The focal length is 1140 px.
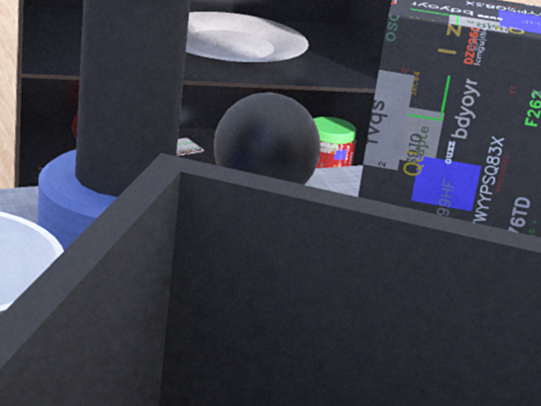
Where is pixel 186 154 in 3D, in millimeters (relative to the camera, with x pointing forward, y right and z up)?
(1789, -132, 76)

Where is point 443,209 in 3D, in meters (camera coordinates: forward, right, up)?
(0.559, 0.085, -0.003)

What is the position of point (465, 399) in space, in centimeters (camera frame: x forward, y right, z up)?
(46.0, 7.8, -7.8)

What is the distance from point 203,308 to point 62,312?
125 millimetres

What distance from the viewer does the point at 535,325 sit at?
1.440 ft

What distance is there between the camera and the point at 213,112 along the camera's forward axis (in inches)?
73.64

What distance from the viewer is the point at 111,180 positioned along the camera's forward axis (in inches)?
24.25

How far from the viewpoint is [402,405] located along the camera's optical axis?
469 mm

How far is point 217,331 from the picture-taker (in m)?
0.479

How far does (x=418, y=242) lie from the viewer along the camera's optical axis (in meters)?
0.438

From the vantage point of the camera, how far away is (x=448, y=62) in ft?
1.734

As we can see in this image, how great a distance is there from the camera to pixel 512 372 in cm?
44.9

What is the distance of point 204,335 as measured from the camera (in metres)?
0.481

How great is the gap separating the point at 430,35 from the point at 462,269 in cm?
13.4
